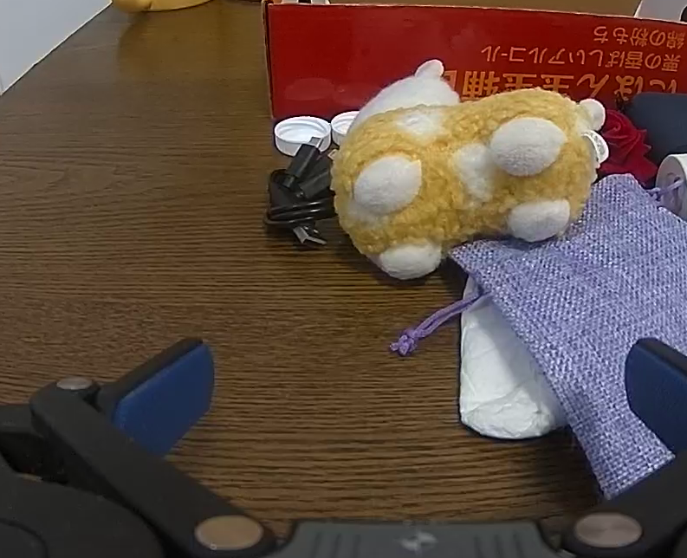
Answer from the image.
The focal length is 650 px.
In this image, which is closer: point (62, 111) or point (526, 27)? -> point (526, 27)
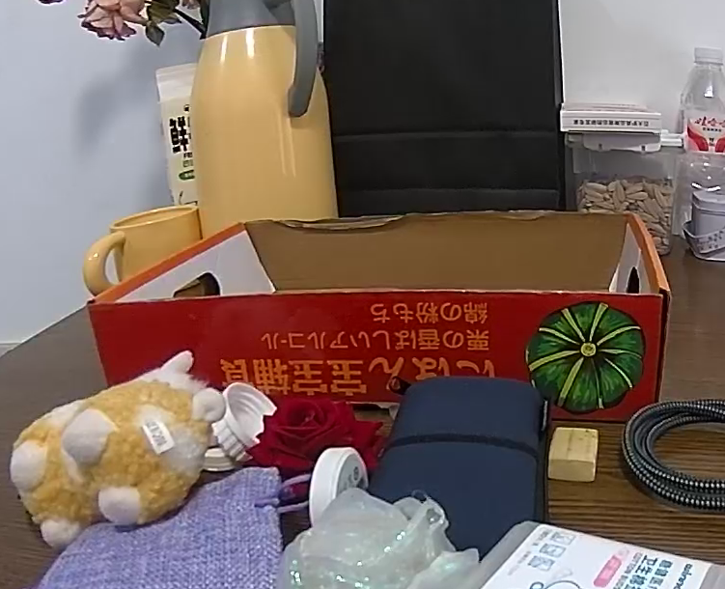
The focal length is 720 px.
In this image, which is closer: point (700, 196) or point (438, 248)? -> point (438, 248)
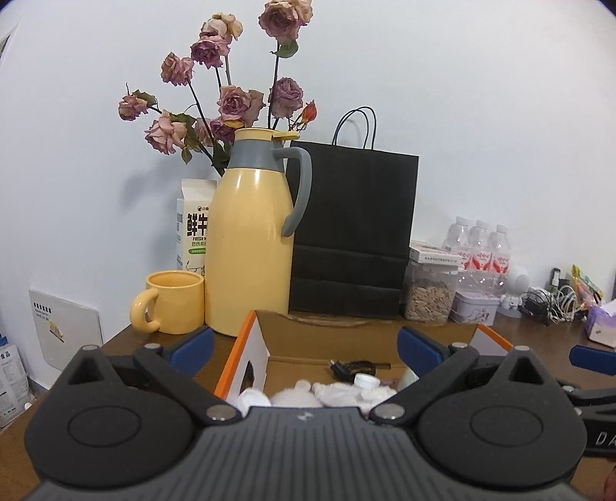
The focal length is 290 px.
In this image, which is closer: point (65, 179) or point (374, 368)? -> point (374, 368)
